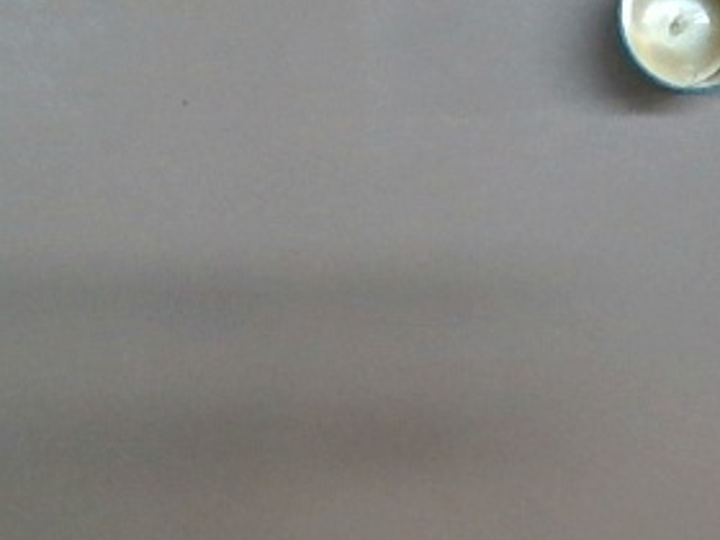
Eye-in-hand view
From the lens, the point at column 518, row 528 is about 0.647m away.
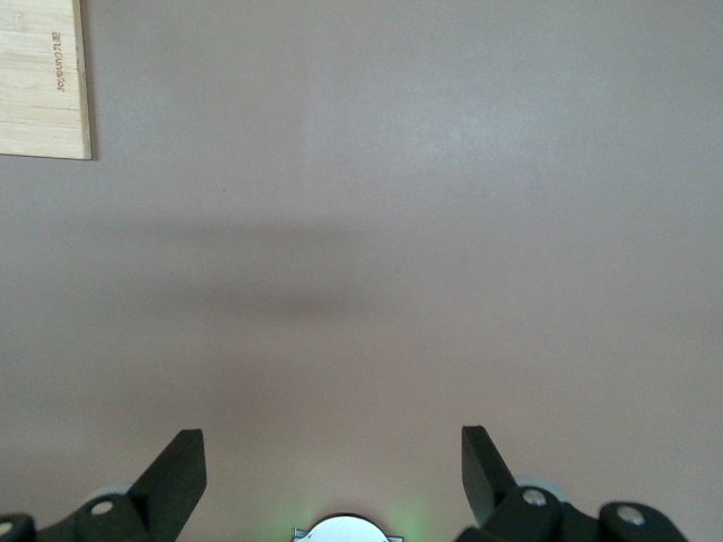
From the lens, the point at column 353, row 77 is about 0.564m away.
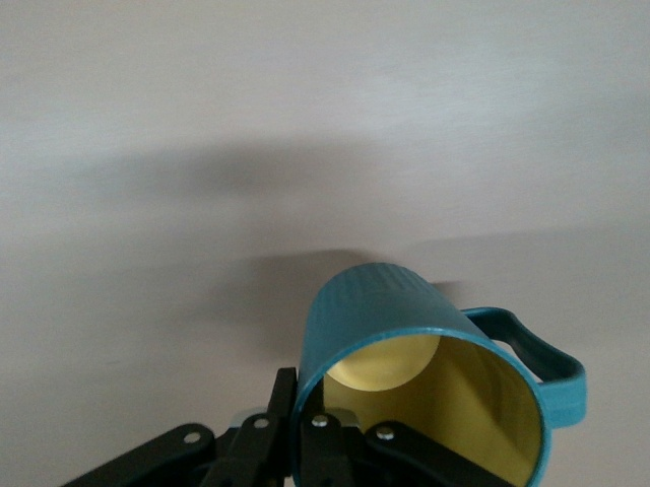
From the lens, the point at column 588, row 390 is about 0.270m away.
